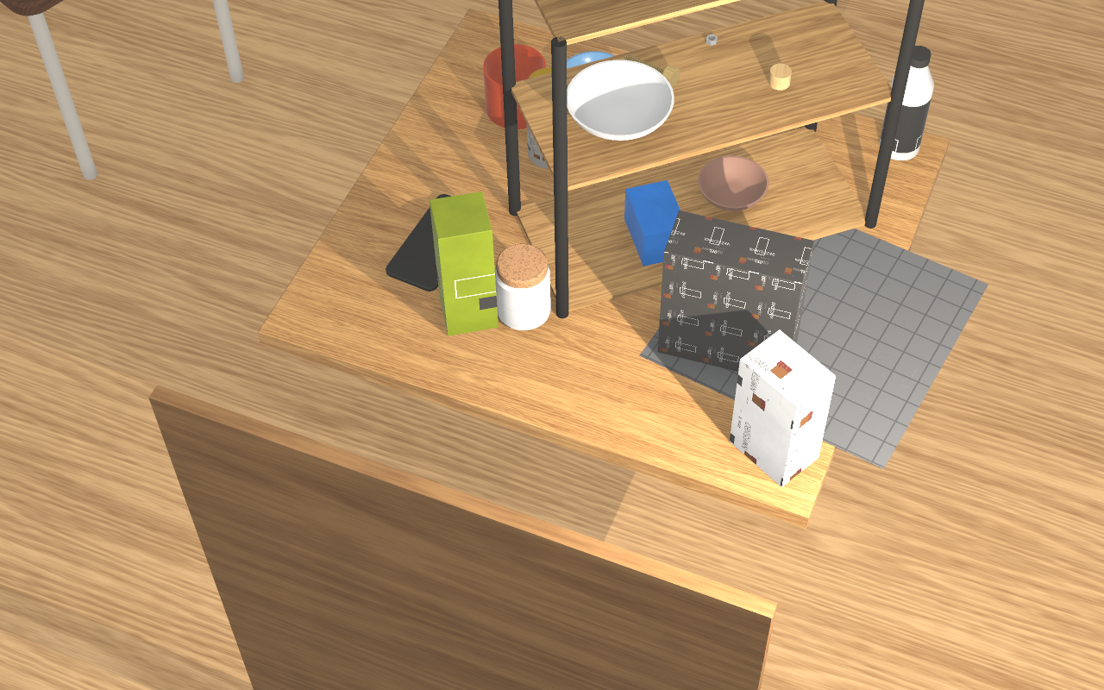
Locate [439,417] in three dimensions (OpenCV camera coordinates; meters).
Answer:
(-0.201, 0.129, 2.965)

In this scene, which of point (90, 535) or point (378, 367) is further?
point (90, 535)

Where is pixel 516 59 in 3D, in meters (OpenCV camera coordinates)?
(-0.051, -0.409, 2.376)

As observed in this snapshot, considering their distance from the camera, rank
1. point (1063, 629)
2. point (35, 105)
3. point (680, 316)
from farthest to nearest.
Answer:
point (35, 105) → point (1063, 629) → point (680, 316)

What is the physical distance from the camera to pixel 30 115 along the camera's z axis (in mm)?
3435

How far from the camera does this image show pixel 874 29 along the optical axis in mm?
3556

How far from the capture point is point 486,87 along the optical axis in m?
2.341

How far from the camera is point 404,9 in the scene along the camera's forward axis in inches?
142.36

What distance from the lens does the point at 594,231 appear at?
224.1 cm

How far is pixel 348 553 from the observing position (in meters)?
2.058

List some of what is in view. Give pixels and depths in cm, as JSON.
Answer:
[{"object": "box", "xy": [729, 289], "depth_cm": 198.4}, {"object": "block", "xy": [650, 219], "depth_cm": 217.2}]

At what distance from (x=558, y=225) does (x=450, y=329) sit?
0.222m

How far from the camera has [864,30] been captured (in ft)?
11.664

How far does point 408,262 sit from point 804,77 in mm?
570

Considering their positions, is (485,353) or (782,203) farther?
(782,203)

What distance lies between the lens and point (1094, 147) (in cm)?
333.9

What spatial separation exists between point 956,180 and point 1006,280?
0.862 ft

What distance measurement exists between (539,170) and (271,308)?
96.4cm
